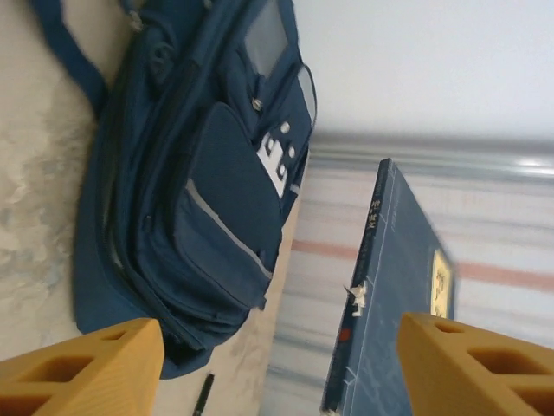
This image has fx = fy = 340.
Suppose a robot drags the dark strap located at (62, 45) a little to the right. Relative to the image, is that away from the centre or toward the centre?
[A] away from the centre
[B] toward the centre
B
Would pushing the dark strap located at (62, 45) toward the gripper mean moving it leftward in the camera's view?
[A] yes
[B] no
B
